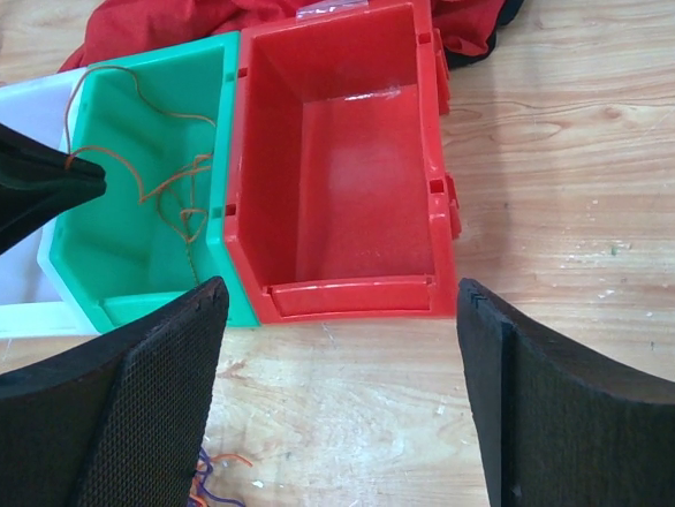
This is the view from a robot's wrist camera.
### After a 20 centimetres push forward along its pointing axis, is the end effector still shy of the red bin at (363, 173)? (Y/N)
N

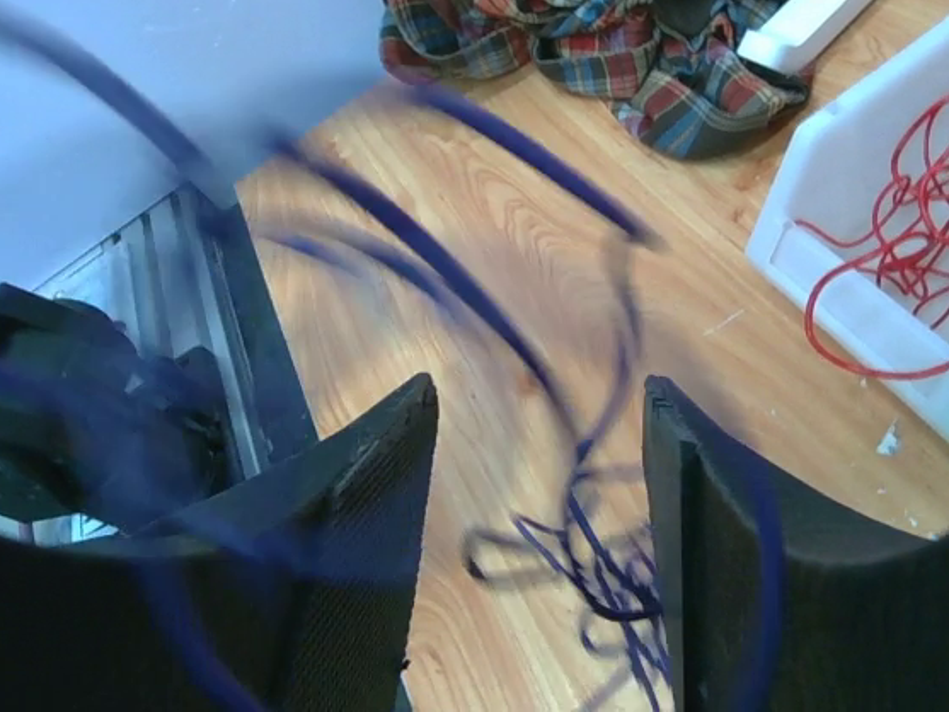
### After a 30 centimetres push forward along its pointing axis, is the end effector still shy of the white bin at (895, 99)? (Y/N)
N

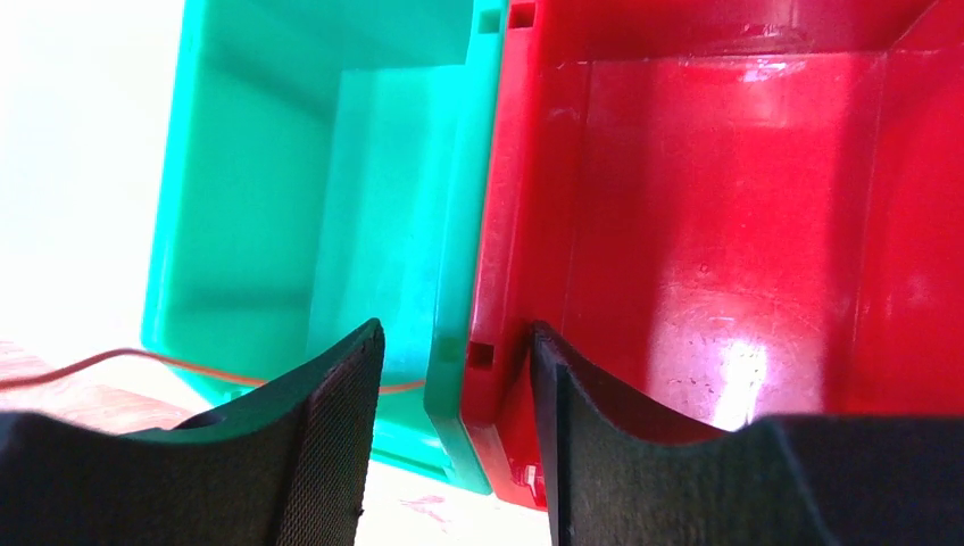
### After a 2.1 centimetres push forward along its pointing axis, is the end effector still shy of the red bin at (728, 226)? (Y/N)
Y

